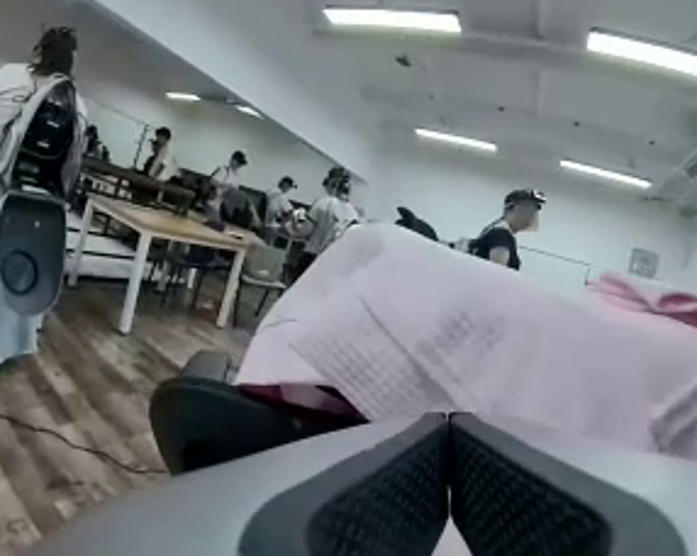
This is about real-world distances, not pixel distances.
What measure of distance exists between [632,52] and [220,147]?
5754 mm

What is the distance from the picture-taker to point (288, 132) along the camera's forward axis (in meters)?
4.678

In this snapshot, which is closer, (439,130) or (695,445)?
(695,445)

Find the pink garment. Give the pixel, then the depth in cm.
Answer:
(469, 335), 13.8 cm

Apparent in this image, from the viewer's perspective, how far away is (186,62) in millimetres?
3101

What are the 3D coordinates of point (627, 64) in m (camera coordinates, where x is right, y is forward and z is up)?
(2.539, 2.434, 2.009)

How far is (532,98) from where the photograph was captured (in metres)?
3.820

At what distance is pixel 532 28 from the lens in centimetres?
275.2

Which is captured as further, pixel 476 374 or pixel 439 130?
pixel 439 130

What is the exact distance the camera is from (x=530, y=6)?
8.180ft

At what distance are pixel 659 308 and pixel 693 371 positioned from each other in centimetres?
6.3

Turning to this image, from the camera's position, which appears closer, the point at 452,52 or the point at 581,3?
the point at 581,3

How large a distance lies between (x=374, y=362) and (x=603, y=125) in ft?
16.690

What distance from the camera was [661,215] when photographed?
404.5cm

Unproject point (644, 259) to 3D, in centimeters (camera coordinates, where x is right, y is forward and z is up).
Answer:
(420.5, 417.8, 17.4)

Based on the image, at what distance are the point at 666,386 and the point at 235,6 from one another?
4314mm

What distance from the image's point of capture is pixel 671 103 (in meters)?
2.615

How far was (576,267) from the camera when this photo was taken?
4.627 m
